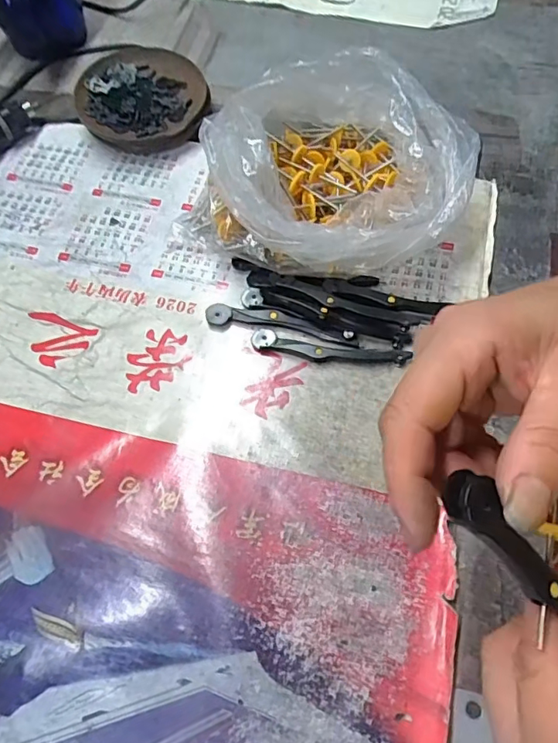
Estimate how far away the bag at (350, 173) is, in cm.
39.6
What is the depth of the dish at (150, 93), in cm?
48.8
